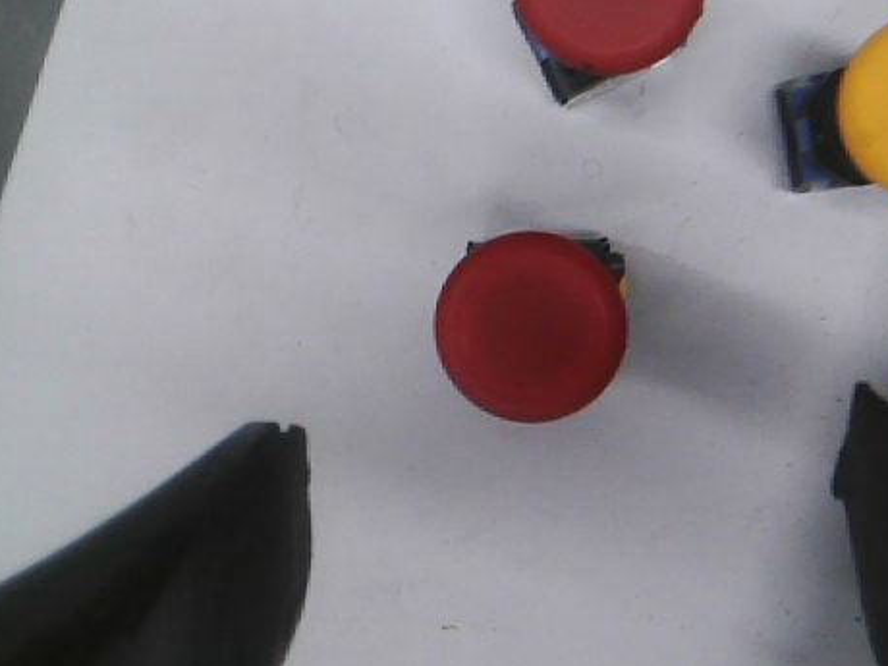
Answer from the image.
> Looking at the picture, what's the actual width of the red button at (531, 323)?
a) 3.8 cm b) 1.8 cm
a) 3.8 cm
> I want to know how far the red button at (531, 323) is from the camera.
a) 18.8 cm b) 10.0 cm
a) 18.8 cm
